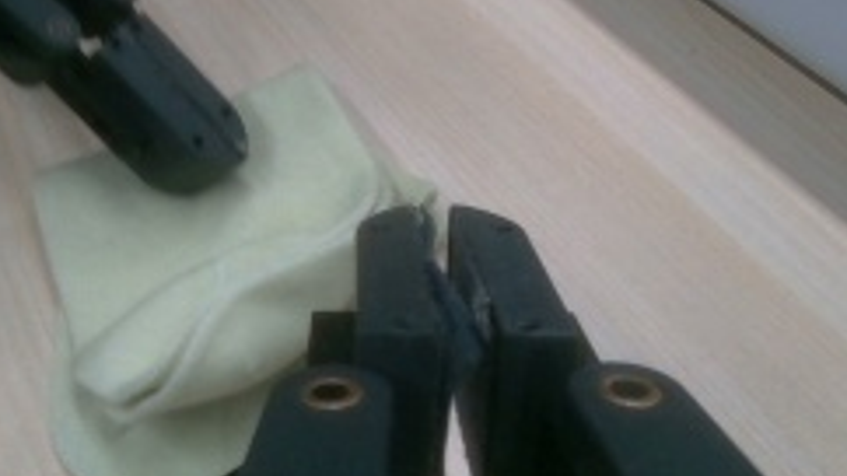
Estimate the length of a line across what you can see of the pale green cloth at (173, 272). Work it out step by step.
True size: about 11.3 cm
Edge pixels: (55, 437), (317, 73)
Apparent size = sqrt((317 - 55)^2 + (437 - 73)^2) = 448 px
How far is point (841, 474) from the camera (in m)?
0.150
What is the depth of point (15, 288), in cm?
19.0
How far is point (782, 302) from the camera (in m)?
0.172
